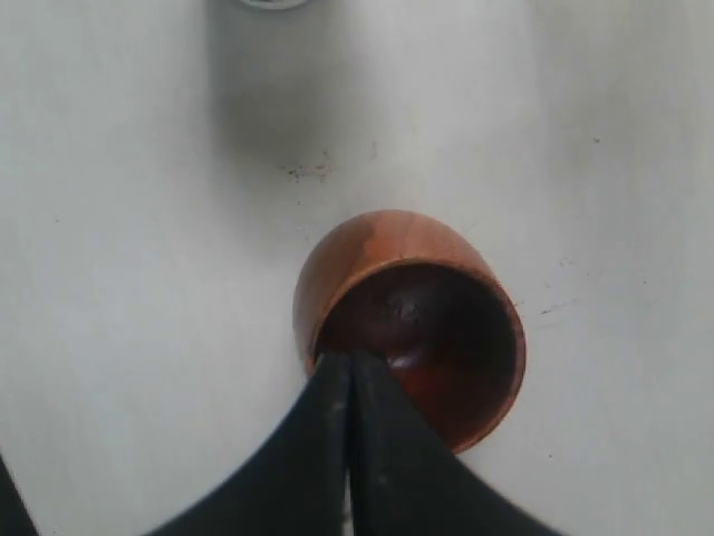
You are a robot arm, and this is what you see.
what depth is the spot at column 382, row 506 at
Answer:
6.5 centimeters
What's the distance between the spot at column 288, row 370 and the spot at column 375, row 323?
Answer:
4.5 centimeters
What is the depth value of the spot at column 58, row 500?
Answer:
24.3 centimeters
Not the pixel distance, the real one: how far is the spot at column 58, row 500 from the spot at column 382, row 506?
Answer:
23.7 centimeters
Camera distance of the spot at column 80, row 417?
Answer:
23.6 centimeters
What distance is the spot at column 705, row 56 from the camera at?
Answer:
22.8 centimeters
